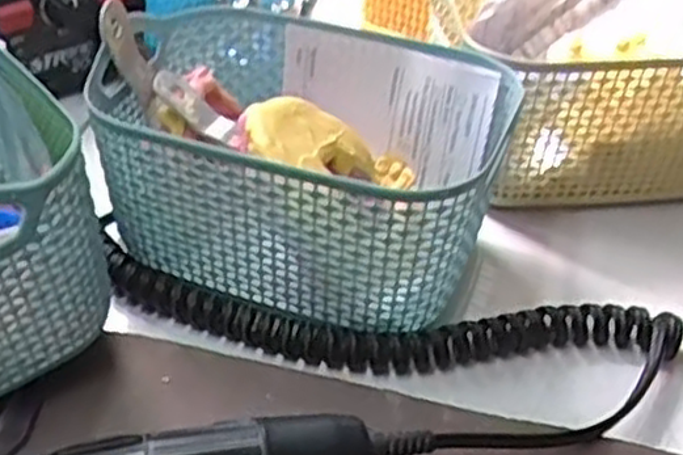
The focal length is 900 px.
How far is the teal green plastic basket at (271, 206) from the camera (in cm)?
39.3
